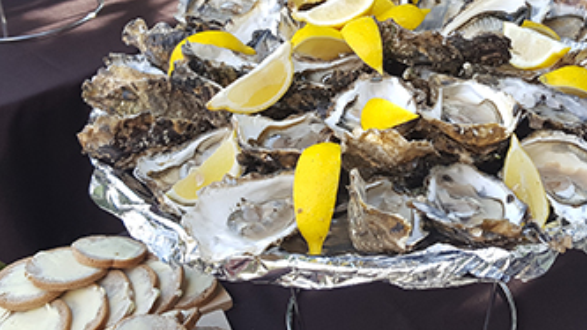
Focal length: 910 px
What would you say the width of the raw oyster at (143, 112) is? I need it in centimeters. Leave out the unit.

6.7

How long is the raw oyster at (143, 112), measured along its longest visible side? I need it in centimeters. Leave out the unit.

9.9

